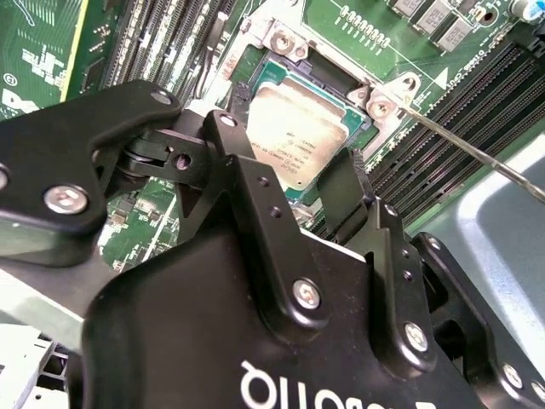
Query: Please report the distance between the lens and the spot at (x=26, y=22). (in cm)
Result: The camera is 12.5 centimeters from the spot at (x=26, y=22).
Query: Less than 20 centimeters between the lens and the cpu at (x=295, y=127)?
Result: Yes.
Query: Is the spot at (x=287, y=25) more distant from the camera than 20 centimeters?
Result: No.
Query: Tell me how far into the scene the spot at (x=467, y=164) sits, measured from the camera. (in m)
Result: Approximately 0.153 meters.
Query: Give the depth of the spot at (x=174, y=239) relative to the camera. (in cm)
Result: I'd estimate 19.6 centimeters.
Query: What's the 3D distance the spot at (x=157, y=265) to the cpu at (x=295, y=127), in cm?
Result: Close to 9.1 centimeters.
